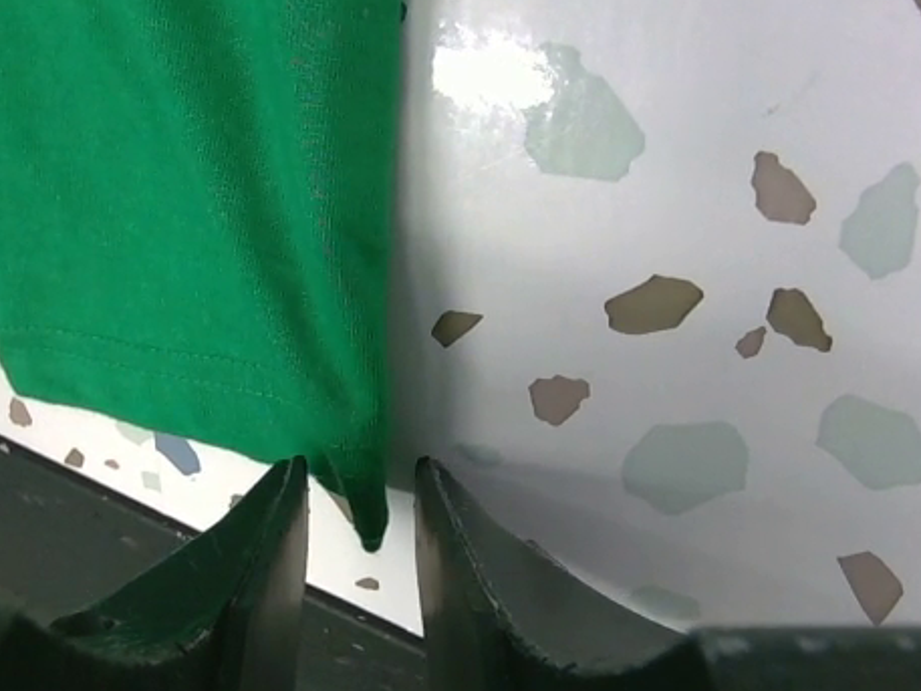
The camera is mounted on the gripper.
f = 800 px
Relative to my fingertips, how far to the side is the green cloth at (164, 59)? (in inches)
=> Left: 1.2in.
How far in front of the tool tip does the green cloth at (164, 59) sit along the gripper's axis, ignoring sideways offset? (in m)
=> 0.040m.
